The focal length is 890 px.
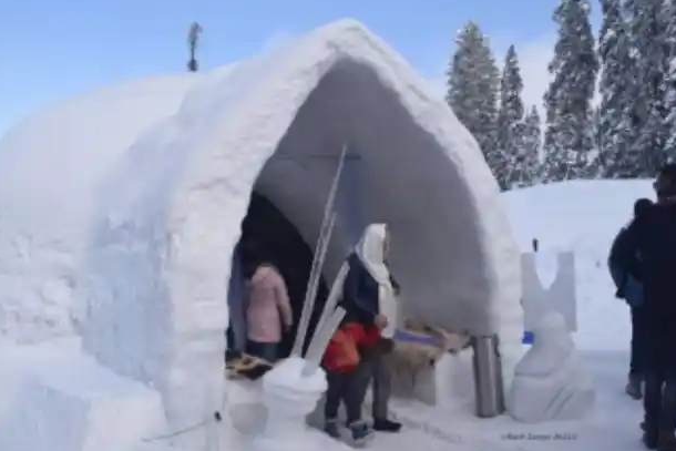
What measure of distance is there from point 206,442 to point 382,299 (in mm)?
1349

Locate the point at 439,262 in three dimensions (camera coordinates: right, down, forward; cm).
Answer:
(83, 30, 729)

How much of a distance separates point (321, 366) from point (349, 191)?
2279 millimetres

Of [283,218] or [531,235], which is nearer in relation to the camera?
[283,218]

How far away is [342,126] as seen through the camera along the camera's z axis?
23.0ft

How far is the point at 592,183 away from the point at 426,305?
1714 cm

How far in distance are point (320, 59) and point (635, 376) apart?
3.26 meters

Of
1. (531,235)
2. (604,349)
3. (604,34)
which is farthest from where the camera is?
(604,34)

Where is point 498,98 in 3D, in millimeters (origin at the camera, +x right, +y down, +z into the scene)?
(6730, -5356, 37480)

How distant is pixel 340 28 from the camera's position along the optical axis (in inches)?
228

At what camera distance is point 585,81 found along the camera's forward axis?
33.5 meters

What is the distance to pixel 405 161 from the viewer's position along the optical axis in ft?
22.8

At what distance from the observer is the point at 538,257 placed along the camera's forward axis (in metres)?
17.8

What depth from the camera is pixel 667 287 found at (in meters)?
4.64

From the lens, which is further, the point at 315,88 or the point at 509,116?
the point at 509,116

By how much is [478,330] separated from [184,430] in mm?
2736

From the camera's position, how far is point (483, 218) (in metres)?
6.67

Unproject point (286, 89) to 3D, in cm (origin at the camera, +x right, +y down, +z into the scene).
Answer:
(-32, -84, 552)

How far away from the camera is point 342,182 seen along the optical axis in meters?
7.51

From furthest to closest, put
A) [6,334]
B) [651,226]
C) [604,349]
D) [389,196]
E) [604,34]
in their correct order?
[604,34] → [604,349] → [389,196] → [6,334] → [651,226]

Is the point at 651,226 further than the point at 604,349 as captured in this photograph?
No

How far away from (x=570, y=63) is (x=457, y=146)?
2864cm

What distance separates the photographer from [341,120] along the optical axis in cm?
694
